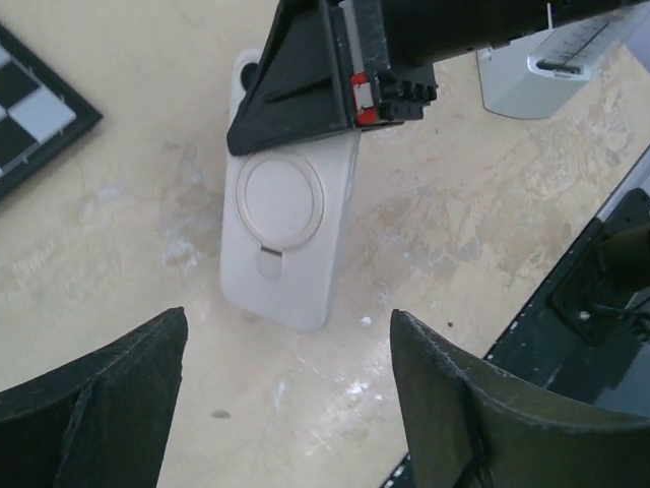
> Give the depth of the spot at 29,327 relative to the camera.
32.7 centimetres
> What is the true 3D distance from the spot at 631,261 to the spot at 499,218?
13.2 centimetres
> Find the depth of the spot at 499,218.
46.8 centimetres
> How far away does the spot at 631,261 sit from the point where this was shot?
44.0 centimetres
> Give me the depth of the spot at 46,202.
35.0 centimetres
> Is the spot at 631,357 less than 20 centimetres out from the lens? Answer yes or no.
no
